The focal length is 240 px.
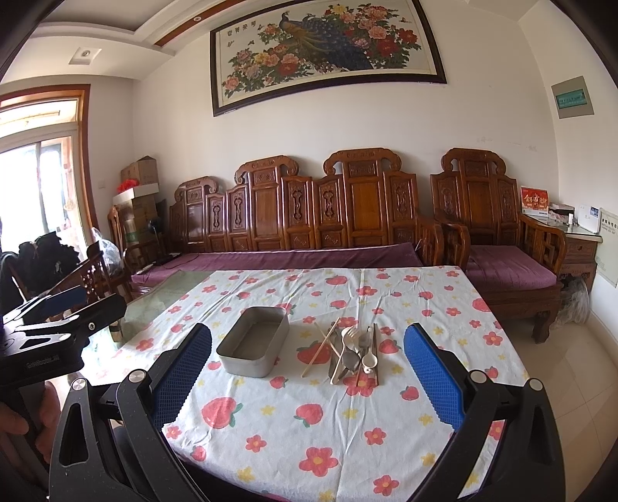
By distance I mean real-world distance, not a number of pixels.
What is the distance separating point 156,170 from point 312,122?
1649 mm

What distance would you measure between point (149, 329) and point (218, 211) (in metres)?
1.355

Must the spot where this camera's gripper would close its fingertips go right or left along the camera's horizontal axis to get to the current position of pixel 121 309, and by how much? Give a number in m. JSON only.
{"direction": "left", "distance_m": 0.138}

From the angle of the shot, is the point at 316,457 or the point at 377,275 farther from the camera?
the point at 377,275

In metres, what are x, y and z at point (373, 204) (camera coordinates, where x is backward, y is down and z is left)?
(-1.480, -0.366, -0.429)

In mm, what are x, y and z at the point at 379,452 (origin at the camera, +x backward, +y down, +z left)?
(-266, 296, -111)

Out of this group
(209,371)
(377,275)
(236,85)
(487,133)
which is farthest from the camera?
(236,85)

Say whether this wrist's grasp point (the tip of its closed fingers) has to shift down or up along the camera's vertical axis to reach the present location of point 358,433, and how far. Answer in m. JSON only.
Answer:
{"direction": "down", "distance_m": 0.247}

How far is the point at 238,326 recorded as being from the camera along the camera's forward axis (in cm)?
58.3

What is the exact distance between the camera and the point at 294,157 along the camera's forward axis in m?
1.602

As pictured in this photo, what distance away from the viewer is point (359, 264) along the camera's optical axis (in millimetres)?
1259

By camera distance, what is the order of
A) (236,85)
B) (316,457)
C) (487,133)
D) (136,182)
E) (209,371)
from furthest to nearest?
(136,182) → (236,85) → (487,133) → (209,371) → (316,457)

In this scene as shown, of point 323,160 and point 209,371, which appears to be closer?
point 209,371

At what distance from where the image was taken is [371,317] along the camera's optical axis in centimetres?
61.8

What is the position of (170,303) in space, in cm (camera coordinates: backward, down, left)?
(-83.1, 17.2, 55.0)

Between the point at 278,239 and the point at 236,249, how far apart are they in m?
0.373

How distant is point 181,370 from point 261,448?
33.7 cm

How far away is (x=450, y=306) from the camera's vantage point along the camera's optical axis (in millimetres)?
596

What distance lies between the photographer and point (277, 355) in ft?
1.711

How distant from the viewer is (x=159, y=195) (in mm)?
2048

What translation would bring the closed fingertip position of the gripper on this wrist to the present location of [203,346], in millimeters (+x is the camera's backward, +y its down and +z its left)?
(24, 6, 53)

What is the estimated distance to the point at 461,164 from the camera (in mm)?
1250

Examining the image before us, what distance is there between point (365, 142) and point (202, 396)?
1617mm

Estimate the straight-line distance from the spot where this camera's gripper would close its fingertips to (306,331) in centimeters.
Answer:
49.8

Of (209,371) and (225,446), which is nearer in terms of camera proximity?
(225,446)

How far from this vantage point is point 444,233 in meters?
1.057

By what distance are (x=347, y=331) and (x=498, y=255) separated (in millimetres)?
1150
